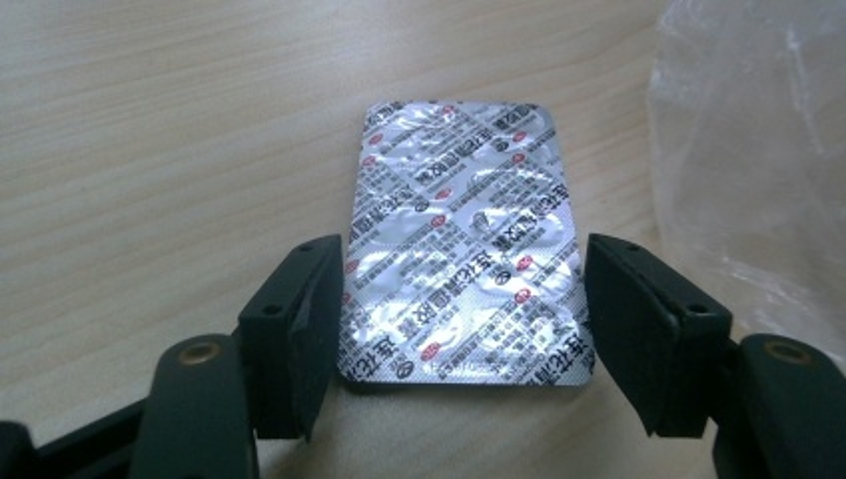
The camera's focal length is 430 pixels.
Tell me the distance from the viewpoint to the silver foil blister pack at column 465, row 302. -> About 9.2cm
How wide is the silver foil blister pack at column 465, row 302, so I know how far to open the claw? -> About 5.1cm
